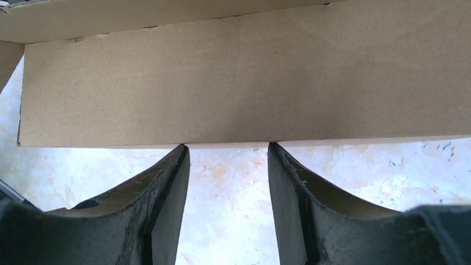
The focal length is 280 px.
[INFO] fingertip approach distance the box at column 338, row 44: 2.2 cm
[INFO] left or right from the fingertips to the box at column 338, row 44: right
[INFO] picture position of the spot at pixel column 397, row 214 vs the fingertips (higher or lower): lower
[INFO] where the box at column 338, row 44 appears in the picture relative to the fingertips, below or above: above
